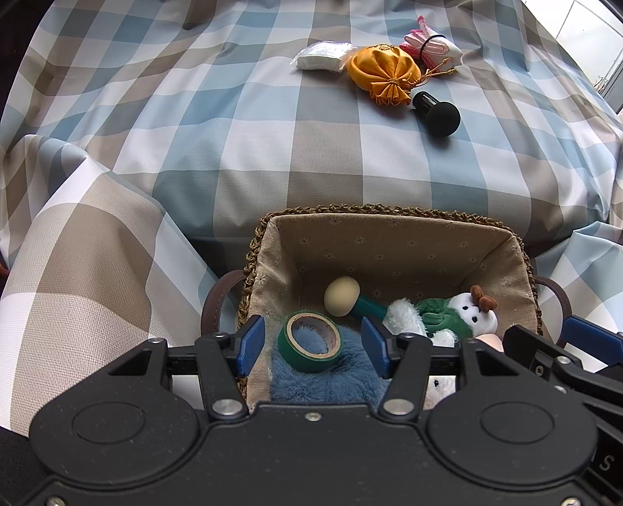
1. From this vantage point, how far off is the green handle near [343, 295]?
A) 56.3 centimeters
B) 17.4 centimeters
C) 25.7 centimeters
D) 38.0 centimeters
C
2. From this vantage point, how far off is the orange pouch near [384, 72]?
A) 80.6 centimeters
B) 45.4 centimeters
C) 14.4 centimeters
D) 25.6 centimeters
D
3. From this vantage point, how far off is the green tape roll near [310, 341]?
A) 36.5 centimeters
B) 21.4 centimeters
B
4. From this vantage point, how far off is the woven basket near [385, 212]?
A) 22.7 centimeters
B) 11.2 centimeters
A
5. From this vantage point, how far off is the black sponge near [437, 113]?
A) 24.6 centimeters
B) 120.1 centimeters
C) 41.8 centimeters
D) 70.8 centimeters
A
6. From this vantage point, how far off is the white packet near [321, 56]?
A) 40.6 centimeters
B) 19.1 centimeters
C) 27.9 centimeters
C
